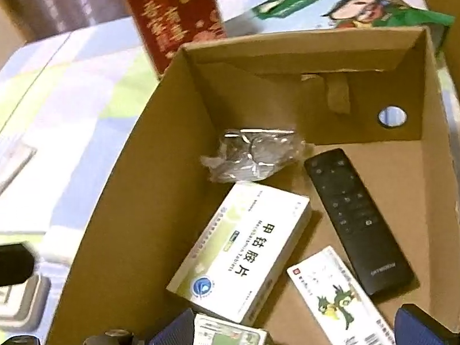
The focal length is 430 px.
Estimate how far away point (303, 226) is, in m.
0.358
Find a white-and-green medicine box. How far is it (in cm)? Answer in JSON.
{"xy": [243, 250], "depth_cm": 33.3}
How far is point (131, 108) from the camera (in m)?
0.518
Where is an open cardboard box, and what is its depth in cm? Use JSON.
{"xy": [108, 223], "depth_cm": 25.9}
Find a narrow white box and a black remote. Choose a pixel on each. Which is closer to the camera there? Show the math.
Narrow white box: at (349, 322), depth ≈ 28.3 cm
Black remote: at (358, 221), depth ≈ 34.3 cm
Compare the depths: 28.3 < 34.3
Closer: narrow white box
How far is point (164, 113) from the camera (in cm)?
32.7
